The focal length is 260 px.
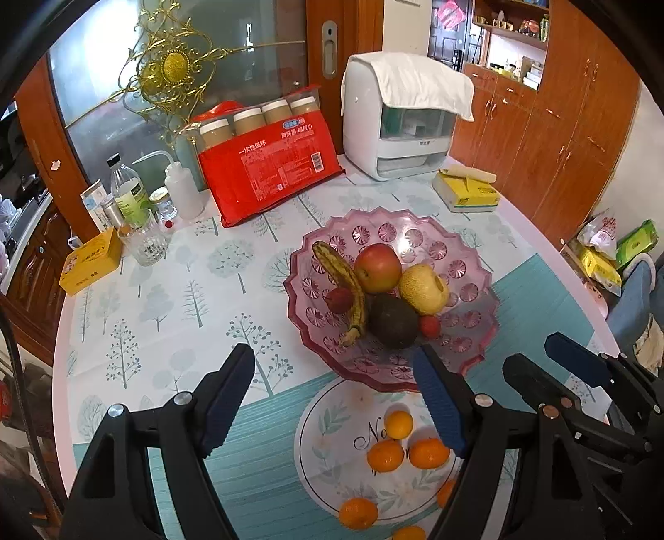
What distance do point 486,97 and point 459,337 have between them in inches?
82.29

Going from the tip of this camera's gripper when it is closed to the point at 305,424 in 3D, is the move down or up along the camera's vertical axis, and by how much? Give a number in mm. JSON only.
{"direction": "down", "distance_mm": 133}

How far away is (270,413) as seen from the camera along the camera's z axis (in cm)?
27.3

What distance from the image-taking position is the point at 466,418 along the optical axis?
2.53 inches

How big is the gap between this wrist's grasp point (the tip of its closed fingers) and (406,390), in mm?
141

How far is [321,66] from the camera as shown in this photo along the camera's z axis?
44.4 cm

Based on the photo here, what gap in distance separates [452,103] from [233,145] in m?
0.457

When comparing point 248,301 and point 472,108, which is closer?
point 248,301

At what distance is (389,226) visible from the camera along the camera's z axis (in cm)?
38.9

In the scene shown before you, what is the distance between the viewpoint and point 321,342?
0.873ft

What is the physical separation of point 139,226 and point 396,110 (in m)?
0.580

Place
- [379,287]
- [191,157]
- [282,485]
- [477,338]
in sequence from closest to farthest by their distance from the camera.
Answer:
[282,485]
[477,338]
[379,287]
[191,157]

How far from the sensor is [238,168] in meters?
0.397

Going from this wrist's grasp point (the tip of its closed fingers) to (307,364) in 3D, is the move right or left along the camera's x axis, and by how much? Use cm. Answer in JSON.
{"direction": "left", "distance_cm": 2.9}

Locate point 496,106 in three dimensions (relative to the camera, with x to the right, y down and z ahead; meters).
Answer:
(1.257, -1.326, 1.276)

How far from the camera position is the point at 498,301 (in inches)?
10.95

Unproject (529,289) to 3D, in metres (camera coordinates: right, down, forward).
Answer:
(0.376, 0.014, 0.375)

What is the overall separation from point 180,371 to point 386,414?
0.914ft

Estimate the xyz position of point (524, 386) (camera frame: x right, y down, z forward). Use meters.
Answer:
(0.101, 0.055, 0.097)

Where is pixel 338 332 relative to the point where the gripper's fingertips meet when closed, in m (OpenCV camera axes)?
(0.010, 0.027, 0.179)

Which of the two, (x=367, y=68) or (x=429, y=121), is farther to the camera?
(x=429, y=121)

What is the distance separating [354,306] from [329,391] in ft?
0.360

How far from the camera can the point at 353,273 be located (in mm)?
341

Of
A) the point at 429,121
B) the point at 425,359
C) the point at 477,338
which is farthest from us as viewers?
the point at 429,121

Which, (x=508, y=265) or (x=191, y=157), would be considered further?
(x=191, y=157)

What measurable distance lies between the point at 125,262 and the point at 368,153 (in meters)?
0.578

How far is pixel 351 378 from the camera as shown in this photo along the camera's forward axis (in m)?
0.232
